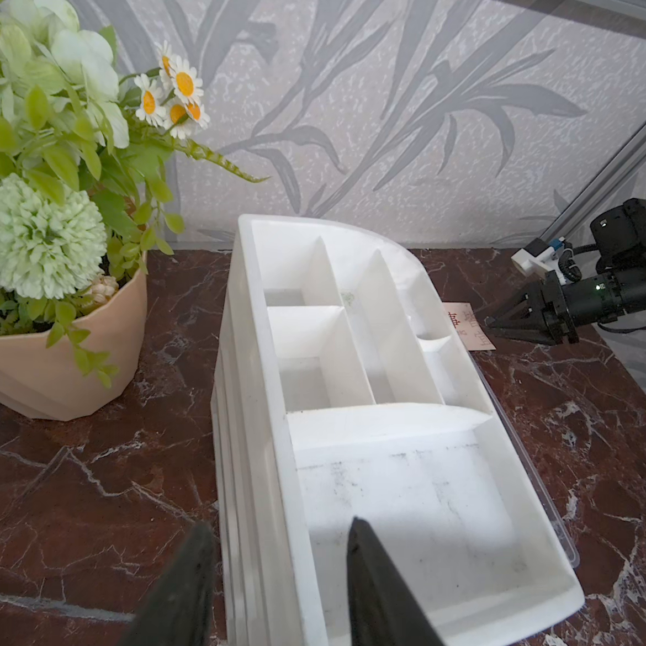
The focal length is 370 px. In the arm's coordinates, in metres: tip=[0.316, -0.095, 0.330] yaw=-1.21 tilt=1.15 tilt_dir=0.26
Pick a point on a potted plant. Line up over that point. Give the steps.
Potted plant: pixel (4, 208)
Going straight down, the gripper lands at: (201, 612)
Offset right in the image ≈ -0.132 m
Offset up in the image ≈ 0.137 m
Image right, in the arm's axes = (cos(yaw), sin(yaw)) = (cos(-1.21), sin(-1.21)) = (0.353, -0.936)
Image up, in the arm's axes = (-sin(yaw), cos(yaw)) = (0.936, 0.353)
Move = offset right · image right + offset up · image up = -0.132 · (0.353, -0.936) + 0.137 · (0.936, 0.353) = (0.082, 0.172) m
Target = tip + move = (0.316, -0.095) + (0.082, 0.172) = (0.398, 0.077) m
Length of the move = √(0.082² + 0.172²) = 0.191 m
Lined up already (within 0.02 m)? 0.191 ≥ 0.02, so no
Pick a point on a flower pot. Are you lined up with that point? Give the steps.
Flower pot: pixel (26, 374)
Going straight down, the gripper lands at: (201, 612)
Offset right in the image ≈ -0.162 m
Offset up in the image ≈ 0.135 m
Image right, in the arm's axes = (cos(yaw), sin(yaw)) = (cos(-1.21), sin(-1.21)) = (0.353, -0.936)
Image up, in the arm's axes = (-sin(yaw), cos(yaw)) = (0.936, 0.353)
Move = offset right · image right + offset up · image up = -0.162 · (0.353, -0.936) + 0.135 · (0.936, 0.353) = (0.069, 0.199) m
Target = tip + move = (0.316, -0.095) + (0.069, 0.199) = (0.385, 0.104) m
Length of the move = √(0.069² + 0.199²) = 0.211 m
Lined up (within 0.02 m)? 0.211 ≥ 0.02, so no
